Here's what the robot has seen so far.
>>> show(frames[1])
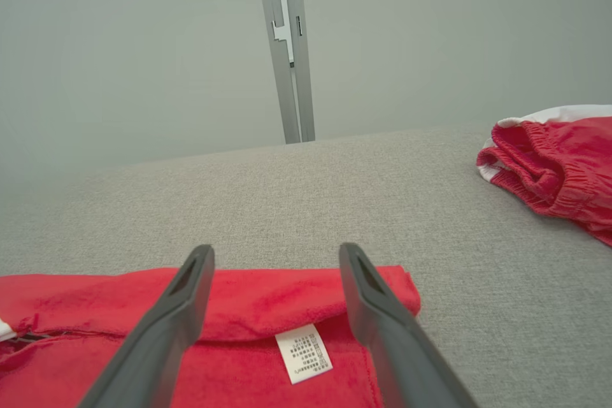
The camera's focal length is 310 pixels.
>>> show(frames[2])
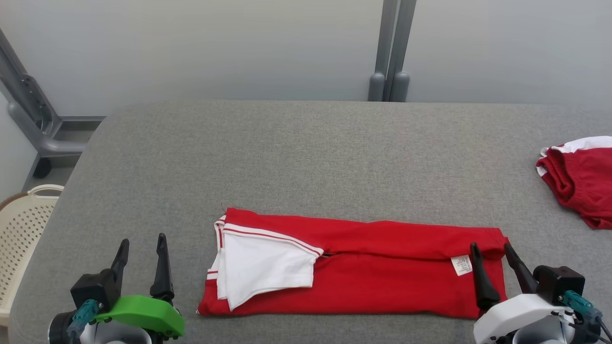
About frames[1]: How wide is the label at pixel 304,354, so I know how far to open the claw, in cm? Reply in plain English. It measures about 2.6 cm.
